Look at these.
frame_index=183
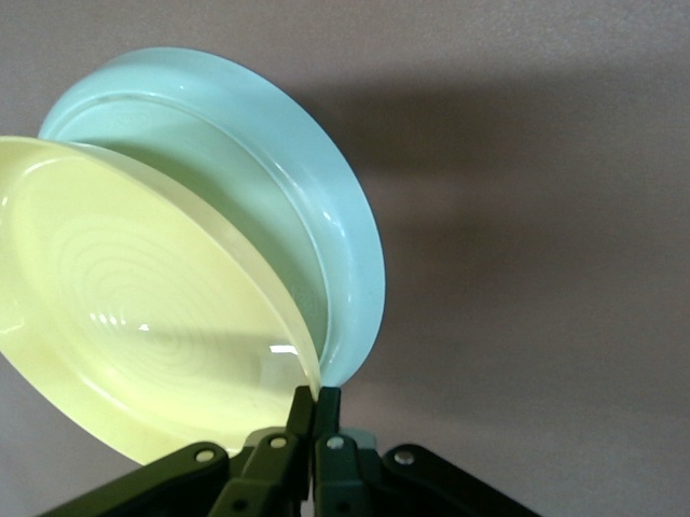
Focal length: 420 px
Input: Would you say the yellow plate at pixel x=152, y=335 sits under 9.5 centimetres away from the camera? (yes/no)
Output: no
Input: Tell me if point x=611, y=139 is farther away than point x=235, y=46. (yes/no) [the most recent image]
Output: no
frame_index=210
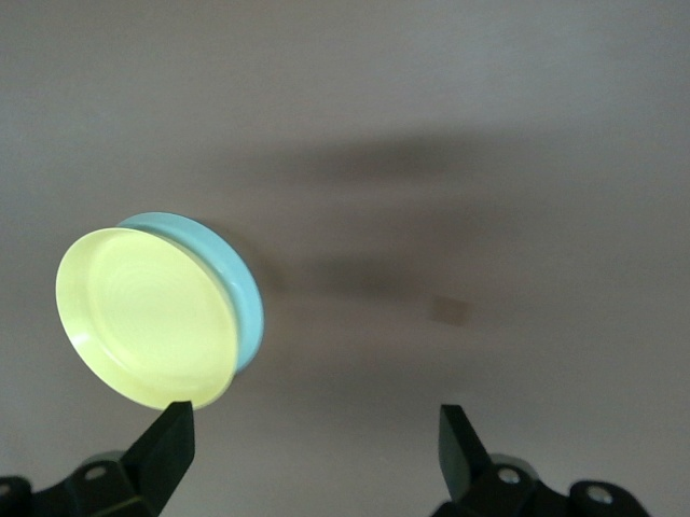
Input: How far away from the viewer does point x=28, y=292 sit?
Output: That's 45.5 centimetres.
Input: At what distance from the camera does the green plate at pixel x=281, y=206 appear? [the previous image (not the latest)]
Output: 14.5 centimetres.
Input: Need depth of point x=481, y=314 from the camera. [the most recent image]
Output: Estimated at 34.0 centimetres.
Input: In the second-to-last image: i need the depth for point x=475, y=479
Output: 10.1 centimetres or so.
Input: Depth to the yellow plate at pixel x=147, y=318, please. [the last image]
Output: About 38.1 centimetres from the camera.
